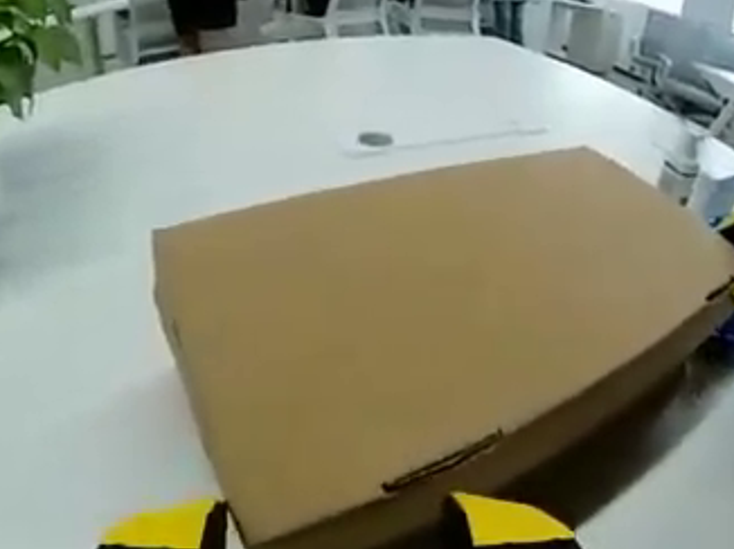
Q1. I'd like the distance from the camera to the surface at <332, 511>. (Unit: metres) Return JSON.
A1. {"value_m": 0.111}

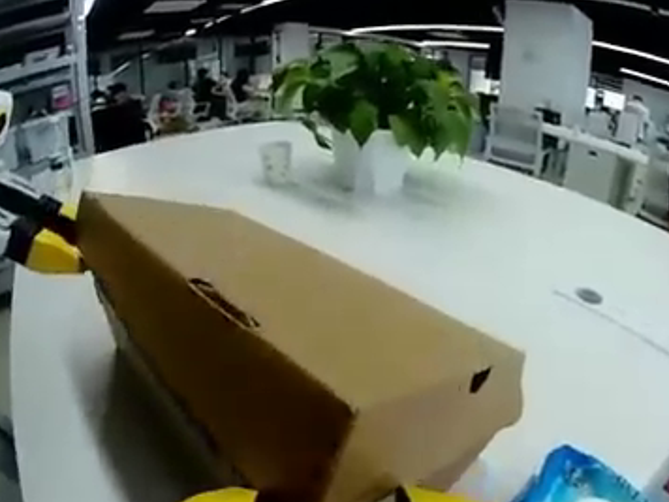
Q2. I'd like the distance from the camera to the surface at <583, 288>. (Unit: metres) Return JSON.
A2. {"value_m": 0.455}

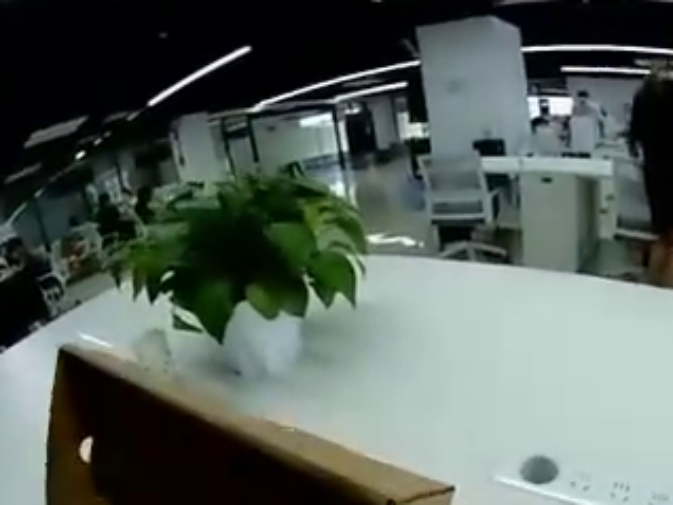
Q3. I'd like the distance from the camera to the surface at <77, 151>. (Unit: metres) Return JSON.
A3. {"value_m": 5.626}

